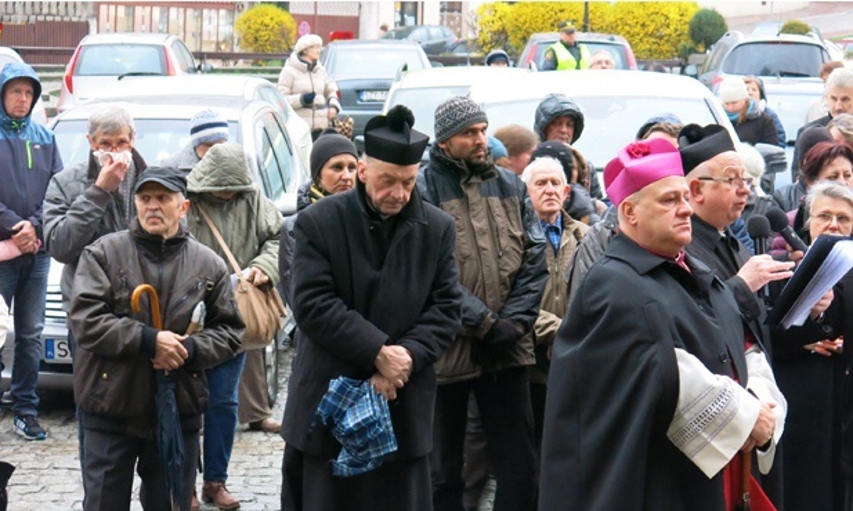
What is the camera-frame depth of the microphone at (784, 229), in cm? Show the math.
Edge pixels: (773, 207), (804, 253)
Actual size across the view ≈ 25.5 cm
Apparent size = √((804 - 773)² + (253 - 207)²) = 55 px
Focal length ≈ 1540 px
Depth = focal length · actual size / apparent size = 1540 · 25.5 / 55 = 714.0 cm
